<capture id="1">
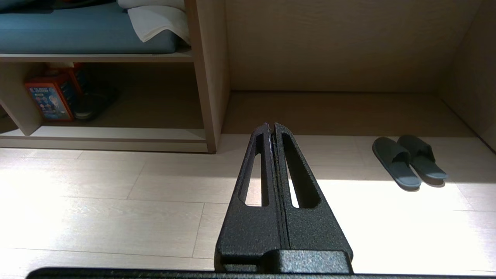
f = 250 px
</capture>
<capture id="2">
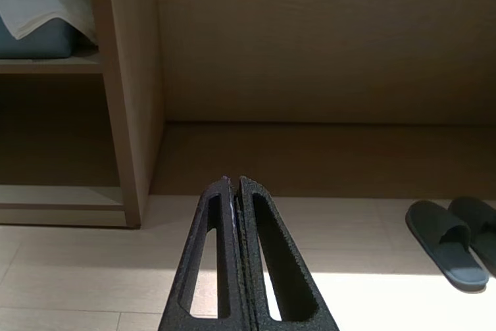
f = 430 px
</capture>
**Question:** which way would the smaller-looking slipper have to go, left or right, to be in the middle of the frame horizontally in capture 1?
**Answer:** left

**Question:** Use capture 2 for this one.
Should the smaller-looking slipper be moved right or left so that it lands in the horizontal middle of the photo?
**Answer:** left

